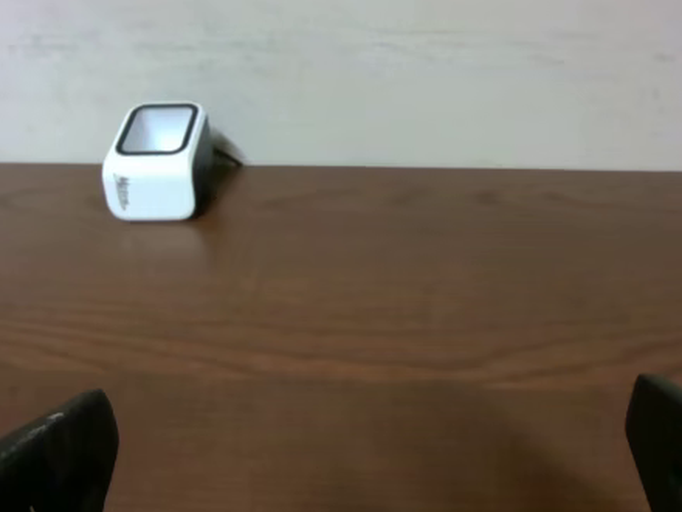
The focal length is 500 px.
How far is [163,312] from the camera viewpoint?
38.5 cm

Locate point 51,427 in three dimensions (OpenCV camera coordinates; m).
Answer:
(-0.044, 0.026, 0.078)

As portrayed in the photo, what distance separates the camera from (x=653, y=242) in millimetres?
442

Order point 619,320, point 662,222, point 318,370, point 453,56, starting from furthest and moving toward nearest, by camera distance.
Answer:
point 453,56, point 662,222, point 619,320, point 318,370

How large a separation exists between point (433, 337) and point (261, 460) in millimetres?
142

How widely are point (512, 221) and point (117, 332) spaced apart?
14.12 inches

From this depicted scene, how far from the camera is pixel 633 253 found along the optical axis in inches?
16.88

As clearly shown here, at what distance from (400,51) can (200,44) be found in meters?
0.22

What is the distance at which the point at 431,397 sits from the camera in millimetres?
305

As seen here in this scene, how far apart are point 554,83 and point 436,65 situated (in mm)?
128

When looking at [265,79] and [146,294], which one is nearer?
[146,294]

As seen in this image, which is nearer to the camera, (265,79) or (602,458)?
(602,458)

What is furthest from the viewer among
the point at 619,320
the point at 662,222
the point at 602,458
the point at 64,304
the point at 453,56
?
the point at 453,56

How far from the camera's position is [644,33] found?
49.1 centimetres

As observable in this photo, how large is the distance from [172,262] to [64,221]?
15.5cm

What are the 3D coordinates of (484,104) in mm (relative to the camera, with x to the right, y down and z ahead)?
(160, -168, 549)

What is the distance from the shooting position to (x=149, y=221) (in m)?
0.51

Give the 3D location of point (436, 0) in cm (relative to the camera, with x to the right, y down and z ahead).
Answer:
(9.7, -25.9, 50.0)

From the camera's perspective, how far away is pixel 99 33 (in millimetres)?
557

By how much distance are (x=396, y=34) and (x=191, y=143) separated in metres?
0.24

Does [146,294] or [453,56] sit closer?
[146,294]

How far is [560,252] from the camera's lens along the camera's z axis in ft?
1.43

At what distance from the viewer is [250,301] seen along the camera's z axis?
0.39 m
